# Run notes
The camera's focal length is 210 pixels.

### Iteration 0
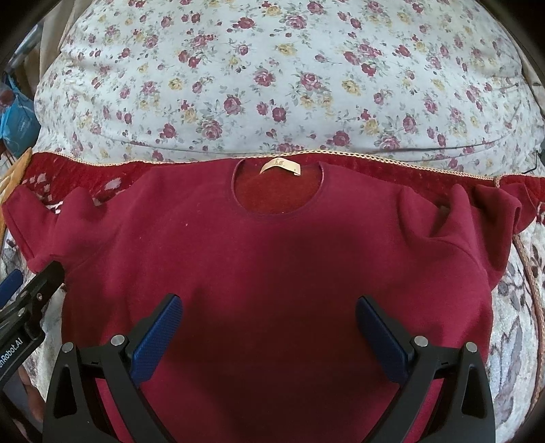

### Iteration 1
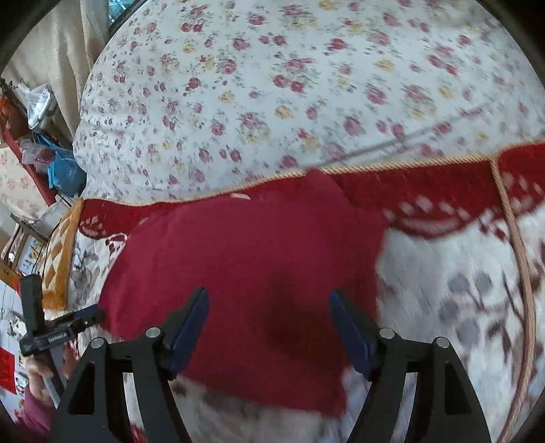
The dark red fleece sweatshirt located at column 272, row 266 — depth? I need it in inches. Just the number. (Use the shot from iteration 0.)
5.9
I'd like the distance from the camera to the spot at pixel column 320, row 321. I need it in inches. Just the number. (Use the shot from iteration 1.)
5.9
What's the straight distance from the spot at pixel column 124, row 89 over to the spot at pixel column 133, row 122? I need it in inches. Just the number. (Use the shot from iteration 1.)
4.0
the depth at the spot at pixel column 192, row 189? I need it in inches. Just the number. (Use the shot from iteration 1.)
16.3
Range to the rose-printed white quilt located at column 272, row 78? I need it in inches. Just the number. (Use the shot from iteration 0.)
9.0
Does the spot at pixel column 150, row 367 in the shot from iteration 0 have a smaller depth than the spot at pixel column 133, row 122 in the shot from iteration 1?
Yes
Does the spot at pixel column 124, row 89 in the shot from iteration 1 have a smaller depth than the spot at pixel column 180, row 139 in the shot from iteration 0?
No
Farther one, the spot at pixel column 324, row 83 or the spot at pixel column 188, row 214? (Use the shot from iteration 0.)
spot at pixel column 324, row 83
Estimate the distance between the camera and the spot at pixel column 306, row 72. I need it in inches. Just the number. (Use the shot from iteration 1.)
9.4
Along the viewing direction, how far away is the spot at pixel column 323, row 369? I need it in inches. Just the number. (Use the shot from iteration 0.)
3.8
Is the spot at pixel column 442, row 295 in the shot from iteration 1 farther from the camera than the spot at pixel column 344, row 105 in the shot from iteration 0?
No
